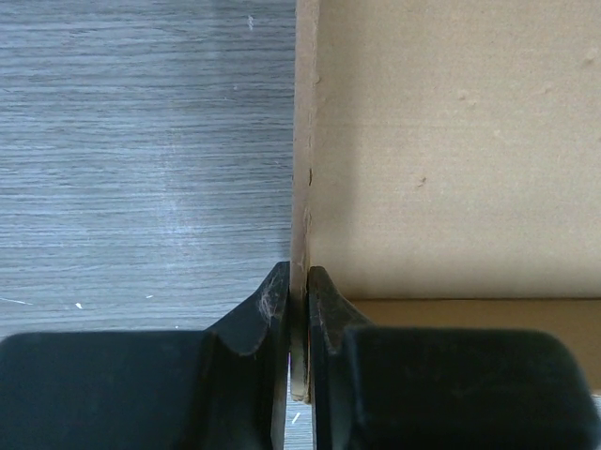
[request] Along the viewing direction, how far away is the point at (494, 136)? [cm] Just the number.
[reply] 15.2
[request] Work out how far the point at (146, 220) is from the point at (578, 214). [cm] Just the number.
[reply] 19.7
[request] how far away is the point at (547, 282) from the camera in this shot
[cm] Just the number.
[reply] 18.2
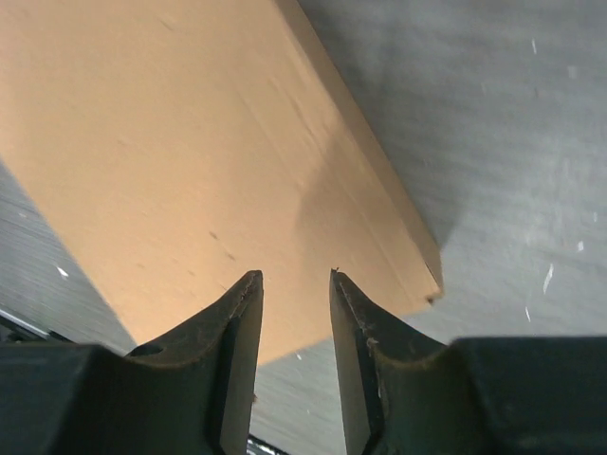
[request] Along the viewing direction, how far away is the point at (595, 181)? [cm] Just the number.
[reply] 18.8
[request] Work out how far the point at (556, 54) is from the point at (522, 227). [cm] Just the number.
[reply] 8.9
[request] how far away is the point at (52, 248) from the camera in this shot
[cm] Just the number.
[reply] 38.0
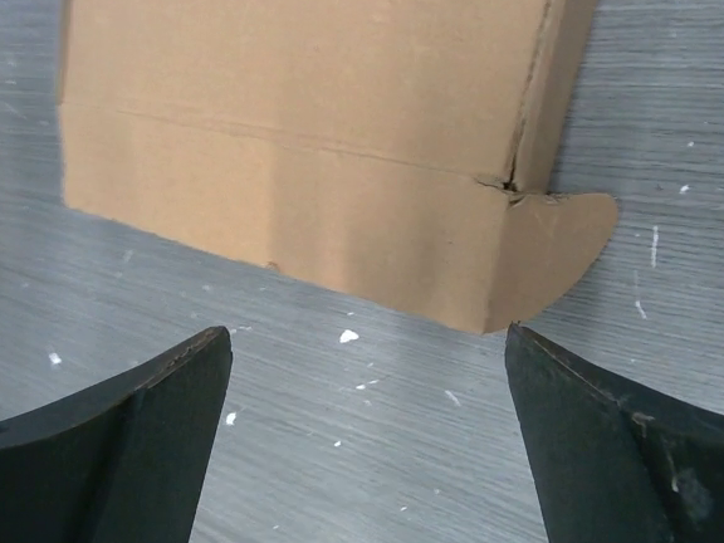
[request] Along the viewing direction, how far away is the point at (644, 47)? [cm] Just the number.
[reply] 19.8
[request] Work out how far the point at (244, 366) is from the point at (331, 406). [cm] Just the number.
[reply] 6.5
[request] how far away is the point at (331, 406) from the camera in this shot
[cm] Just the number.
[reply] 28.0
